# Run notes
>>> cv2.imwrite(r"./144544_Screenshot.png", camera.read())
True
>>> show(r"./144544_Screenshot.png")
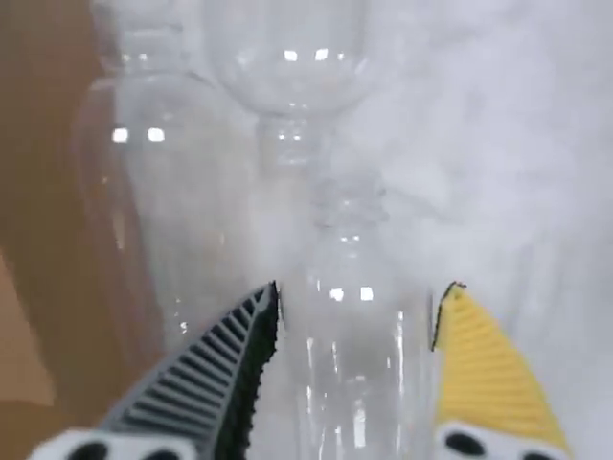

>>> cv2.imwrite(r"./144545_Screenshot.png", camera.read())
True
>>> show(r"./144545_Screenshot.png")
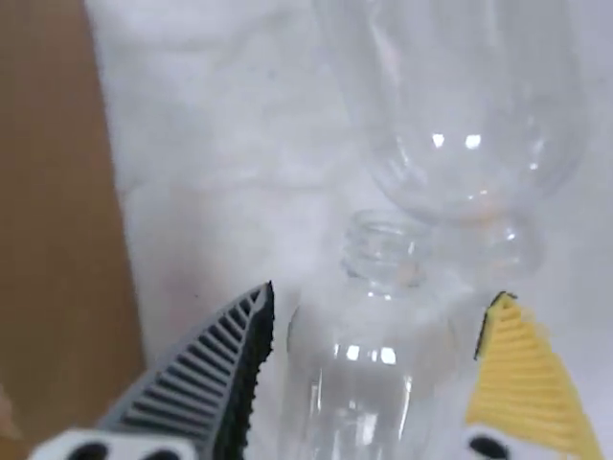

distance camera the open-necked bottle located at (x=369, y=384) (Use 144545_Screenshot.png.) Estimated at 14.3 cm.
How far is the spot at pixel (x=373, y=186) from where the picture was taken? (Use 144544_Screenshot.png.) It's roughly 14.9 cm from the lens.
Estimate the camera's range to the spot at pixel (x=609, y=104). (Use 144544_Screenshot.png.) About 13.0 cm from the camera.
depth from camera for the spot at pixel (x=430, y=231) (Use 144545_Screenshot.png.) The spot at pixel (x=430, y=231) sits about 12.6 cm away.
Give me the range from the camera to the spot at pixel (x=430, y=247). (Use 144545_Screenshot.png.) Its depth is about 12.7 cm.
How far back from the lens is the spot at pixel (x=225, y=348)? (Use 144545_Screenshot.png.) It's 10.1 cm away.
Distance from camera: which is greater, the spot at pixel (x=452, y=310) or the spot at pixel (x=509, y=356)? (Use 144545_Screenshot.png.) The spot at pixel (x=452, y=310) is more distant.
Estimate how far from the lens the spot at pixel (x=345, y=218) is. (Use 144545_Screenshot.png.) I'd estimate 12.9 cm.
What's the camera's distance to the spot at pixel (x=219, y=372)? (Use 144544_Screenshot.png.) 9.6 cm.
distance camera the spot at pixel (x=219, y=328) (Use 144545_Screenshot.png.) Somewhere near 10.5 cm.
